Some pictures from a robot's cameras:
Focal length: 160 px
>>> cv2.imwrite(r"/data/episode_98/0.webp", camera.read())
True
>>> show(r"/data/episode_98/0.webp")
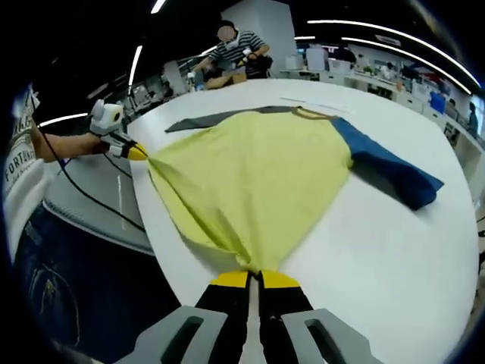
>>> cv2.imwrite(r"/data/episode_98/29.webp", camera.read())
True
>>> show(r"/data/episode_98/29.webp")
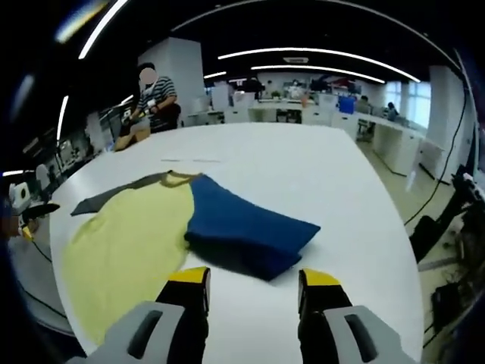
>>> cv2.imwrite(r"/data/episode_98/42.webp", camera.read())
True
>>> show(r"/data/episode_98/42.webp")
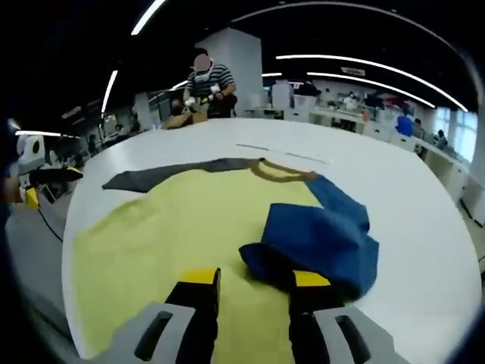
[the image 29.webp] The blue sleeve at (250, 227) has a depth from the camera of 21.6 cm.
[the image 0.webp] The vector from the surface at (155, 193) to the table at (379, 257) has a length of 33.5 cm.
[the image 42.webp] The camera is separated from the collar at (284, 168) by 31.8 cm.
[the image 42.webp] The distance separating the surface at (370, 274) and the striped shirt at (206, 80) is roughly 163.4 cm.
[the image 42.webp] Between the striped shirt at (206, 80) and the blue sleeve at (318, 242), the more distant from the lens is the striped shirt.
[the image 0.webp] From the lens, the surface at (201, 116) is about 50.9 cm away.
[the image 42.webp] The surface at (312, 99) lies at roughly 191.5 cm from the camera.
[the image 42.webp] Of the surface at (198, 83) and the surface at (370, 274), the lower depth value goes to the surface at (370, 274).
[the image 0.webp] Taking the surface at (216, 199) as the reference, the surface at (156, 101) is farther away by 324.0 cm.
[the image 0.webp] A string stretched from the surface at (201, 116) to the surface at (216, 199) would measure 43.8 cm.
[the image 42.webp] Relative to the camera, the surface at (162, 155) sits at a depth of 48.0 cm.
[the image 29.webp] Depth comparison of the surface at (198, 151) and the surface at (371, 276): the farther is the surface at (198, 151).
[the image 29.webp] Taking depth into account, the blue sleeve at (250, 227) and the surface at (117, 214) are 29.6 cm apart.
